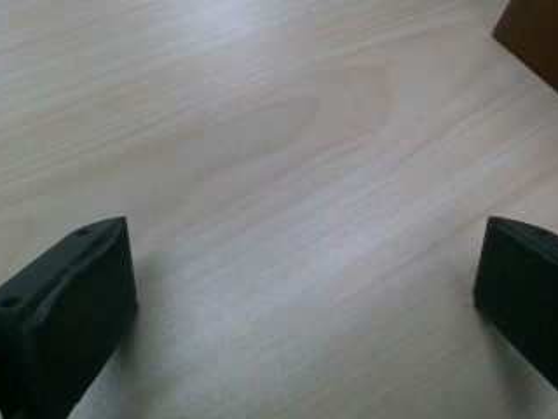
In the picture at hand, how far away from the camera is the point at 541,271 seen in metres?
0.07

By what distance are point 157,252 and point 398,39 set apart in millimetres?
123

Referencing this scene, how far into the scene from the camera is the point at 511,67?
14.6 centimetres

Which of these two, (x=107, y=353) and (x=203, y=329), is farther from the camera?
(x=203, y=329)

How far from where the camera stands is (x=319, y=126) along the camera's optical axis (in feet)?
0.43

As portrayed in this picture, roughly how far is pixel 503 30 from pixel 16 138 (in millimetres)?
183

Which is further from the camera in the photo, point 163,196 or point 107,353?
point 163,196

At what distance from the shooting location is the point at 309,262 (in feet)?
0.35

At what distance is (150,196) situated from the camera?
0.380 ft

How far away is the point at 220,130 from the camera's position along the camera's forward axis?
0.13 metres

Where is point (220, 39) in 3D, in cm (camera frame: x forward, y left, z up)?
(15.0, 2.3, 6.8)

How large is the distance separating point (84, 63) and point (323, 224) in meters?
0.11

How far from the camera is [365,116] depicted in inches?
5.25

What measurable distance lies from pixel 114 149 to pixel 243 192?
47 millimetres

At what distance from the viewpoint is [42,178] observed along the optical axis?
4.65 inches

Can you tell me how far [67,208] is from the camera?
113 millimetres

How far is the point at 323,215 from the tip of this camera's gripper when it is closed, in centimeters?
0.9

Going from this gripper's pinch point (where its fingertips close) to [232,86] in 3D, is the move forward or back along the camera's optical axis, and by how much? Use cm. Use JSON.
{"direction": "forward", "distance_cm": 2.5}

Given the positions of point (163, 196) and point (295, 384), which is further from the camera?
point (163, 196)

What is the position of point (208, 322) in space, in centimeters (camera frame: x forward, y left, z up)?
(9.9, 1.9, -3.0)

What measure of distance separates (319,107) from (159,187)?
0.06 metres

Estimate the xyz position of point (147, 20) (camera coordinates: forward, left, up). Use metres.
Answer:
(0.153, 0.054, 0.078)

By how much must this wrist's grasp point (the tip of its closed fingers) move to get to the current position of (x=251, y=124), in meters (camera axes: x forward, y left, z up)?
(0.017, 0.015, 0.037)

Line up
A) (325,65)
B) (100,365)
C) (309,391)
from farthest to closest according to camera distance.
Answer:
(325,65), (309,391), (100,365)

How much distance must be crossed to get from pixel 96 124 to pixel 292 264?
8.3 centimetres

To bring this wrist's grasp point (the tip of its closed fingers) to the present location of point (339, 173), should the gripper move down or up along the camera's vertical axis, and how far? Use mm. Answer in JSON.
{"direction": "up", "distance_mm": 19}

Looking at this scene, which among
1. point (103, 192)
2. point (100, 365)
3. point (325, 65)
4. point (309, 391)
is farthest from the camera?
point (325, 65)
